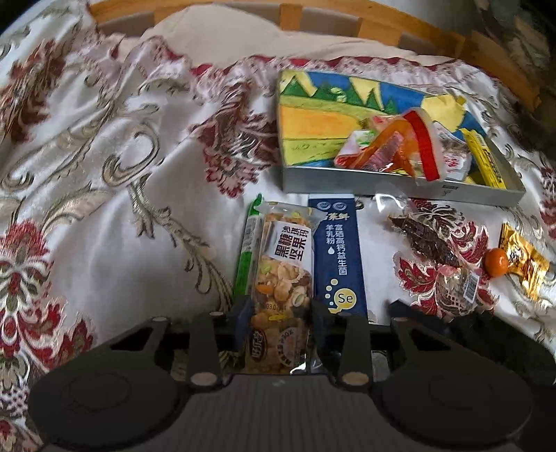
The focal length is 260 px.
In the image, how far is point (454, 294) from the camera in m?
0.20

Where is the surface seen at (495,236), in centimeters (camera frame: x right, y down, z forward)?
(25.5, -0.6, 22.8)

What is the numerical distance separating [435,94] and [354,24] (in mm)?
234

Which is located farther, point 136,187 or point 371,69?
point 371,69

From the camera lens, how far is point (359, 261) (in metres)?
0.19

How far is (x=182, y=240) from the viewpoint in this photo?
167 millimetres

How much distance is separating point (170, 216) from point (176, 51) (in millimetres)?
316

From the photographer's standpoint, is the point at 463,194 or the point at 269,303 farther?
the point at 463,194

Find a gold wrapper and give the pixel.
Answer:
(525, 261)

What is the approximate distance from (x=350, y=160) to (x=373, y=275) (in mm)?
113

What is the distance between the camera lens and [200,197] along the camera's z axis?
0.657 feet

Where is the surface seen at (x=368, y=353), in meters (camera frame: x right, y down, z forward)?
(0.027, 0.034, 0.071)

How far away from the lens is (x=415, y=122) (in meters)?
0.18

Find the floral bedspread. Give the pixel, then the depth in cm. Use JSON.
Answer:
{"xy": [104, 174], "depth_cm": 16.3}

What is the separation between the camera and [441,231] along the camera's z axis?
214 millimetres

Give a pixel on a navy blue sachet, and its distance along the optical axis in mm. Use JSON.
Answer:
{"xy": [339, 257], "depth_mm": 190}

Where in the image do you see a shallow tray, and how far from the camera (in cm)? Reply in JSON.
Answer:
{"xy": [400, 190], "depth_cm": 23.3}

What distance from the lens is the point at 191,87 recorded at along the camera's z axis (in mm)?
303

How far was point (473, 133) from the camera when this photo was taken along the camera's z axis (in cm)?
26.0

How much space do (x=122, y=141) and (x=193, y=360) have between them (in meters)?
0.20

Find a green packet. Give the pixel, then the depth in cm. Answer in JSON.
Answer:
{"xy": [247, 250], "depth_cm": 18.7}

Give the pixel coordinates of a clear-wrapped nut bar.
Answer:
(283,275)

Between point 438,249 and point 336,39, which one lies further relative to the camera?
point 336,39
